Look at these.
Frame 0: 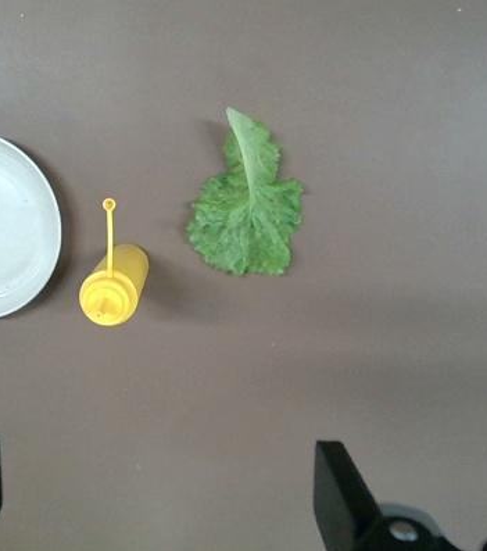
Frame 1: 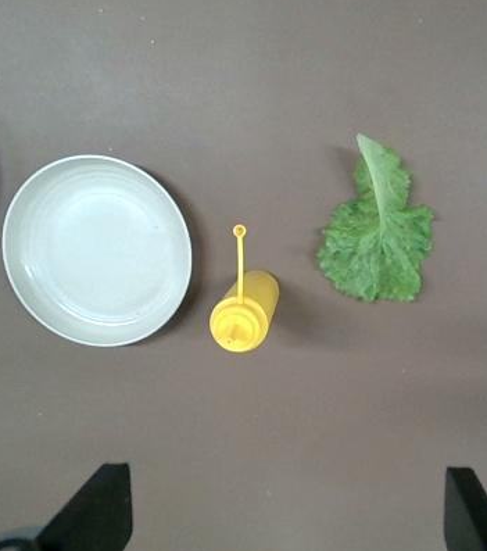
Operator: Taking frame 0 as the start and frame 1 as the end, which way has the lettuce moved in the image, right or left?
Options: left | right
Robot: right
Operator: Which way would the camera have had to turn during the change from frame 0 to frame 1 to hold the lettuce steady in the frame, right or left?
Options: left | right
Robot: right
